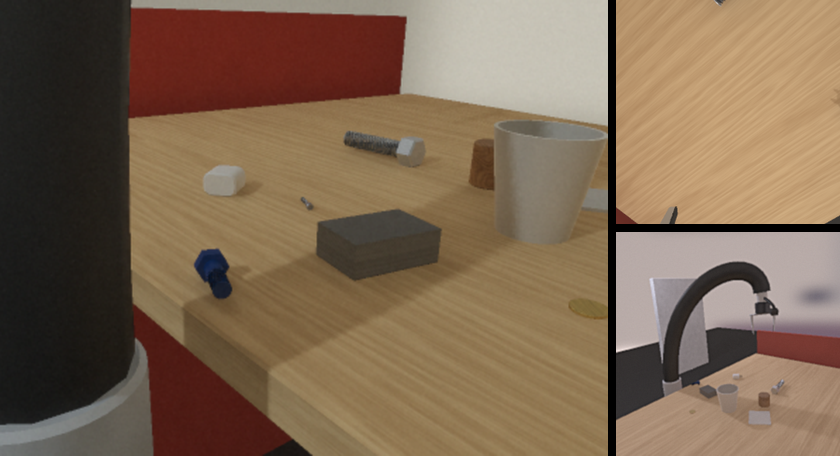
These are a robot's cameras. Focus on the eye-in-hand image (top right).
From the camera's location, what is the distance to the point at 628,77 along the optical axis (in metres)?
0.347

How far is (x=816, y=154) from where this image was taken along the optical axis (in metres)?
0.366

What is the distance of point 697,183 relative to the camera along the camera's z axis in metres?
0.402

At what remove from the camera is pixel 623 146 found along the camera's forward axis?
0.388 m

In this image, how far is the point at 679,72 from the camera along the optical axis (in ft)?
1.110

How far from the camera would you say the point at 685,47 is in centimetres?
32.6

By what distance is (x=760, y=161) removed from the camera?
1.241 ft

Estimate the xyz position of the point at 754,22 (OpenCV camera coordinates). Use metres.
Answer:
(0.032, -0.105, 0.307)

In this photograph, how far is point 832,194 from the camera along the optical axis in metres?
0.390

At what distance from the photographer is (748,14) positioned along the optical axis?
305 mm
